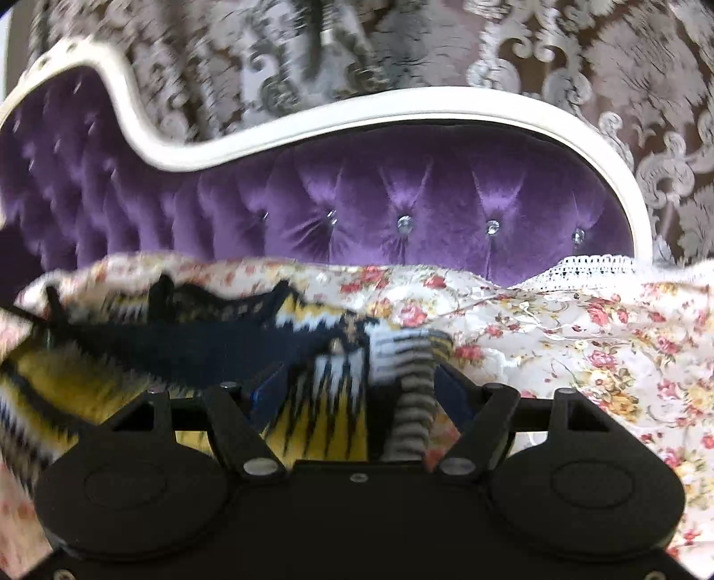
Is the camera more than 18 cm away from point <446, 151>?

yes

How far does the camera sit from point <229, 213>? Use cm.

41.2

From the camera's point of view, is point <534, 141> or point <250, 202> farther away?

point <250, 202>

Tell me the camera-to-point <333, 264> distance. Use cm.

37.7

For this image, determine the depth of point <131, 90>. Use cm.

41.1

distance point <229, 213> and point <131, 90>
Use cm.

35.6

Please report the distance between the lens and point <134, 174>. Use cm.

45.2

